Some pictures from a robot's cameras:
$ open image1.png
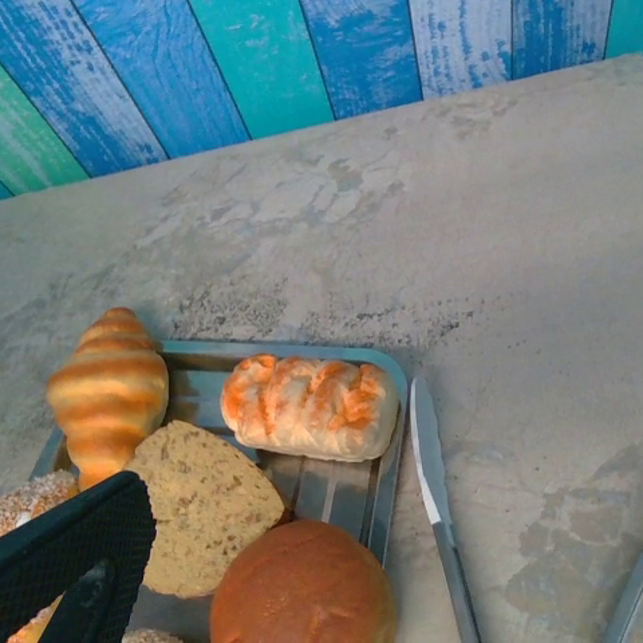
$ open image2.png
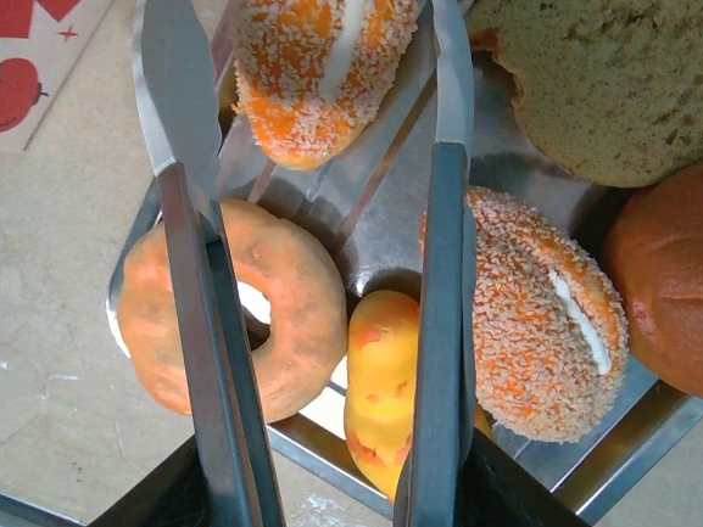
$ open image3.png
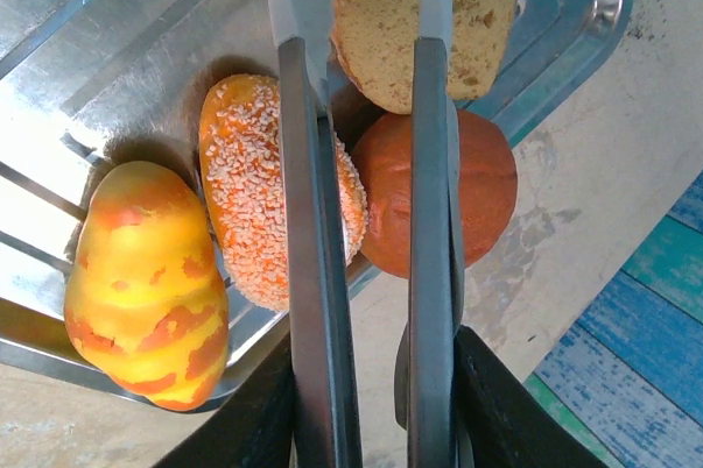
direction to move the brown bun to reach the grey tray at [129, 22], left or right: left
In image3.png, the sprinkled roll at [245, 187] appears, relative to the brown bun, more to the left.
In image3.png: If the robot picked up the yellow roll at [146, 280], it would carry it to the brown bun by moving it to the right in the frame.
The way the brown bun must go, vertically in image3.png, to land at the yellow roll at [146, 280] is down.
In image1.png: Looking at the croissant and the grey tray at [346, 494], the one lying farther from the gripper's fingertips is the croissant.
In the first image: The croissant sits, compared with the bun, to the left in the photo.
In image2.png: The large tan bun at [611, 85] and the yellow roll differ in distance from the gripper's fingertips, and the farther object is the large tan bun.
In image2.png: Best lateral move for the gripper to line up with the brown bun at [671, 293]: right.
